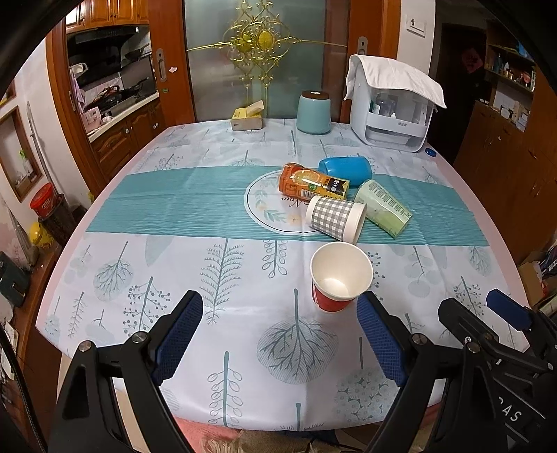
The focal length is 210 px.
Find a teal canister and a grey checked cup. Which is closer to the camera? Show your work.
Teal canister: at (313, 113), depth ≈ 57.1 cm
Grey checked cup: at (335, 218), depth ≈ 30.7 cm
Compare the depths: 30.7 < 57.1
Closer to the camera: grey checked cup
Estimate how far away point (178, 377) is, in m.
0.20
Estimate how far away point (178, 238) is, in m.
0.35
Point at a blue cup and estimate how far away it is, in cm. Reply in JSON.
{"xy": [344, 167], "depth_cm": 40.1}
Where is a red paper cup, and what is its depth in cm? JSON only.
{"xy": [339, 277], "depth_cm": 25.1}
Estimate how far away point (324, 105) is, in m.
0.55
